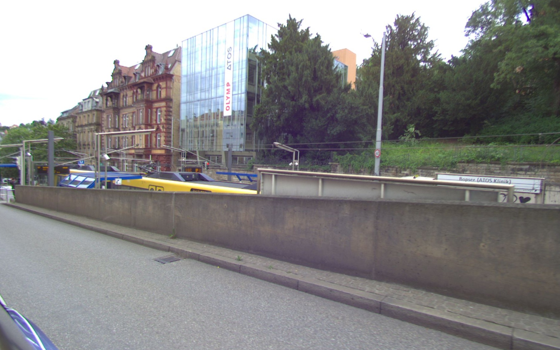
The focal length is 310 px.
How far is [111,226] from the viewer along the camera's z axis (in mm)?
9309

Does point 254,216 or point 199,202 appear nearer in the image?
point 254,216

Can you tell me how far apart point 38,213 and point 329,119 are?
70.8 feet

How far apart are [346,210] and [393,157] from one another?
2183 cm

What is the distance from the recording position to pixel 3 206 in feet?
64.7

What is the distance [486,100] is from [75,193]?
1082 inches

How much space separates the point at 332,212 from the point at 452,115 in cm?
2823

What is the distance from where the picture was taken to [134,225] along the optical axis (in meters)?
8.71

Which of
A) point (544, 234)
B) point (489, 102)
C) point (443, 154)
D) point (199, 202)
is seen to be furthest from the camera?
point (489, 102)

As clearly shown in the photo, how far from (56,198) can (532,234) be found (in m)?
16.6

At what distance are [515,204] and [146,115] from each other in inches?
2049

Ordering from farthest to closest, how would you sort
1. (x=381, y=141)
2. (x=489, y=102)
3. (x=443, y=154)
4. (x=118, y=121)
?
(x=118, y=121) > (x=381, y=141) > (x=489, y=102) > (x=443, y=154)

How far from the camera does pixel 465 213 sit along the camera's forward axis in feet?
11.1

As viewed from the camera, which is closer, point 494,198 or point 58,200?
point 494,198

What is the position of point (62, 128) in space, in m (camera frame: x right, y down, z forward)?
(-46.94, -9.69, 67.92)

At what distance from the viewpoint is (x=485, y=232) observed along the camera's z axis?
3224 mm

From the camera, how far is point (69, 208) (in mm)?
12690

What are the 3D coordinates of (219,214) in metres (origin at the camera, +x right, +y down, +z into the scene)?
(-1.19, 0.76, 6.16)

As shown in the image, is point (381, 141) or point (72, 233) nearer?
point (72, 233)

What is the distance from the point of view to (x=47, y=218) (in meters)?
12.8

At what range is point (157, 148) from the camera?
4809cm

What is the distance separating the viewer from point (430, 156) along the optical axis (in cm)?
2305

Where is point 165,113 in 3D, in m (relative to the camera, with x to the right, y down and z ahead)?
(-16.92, -8.87, 46.54)
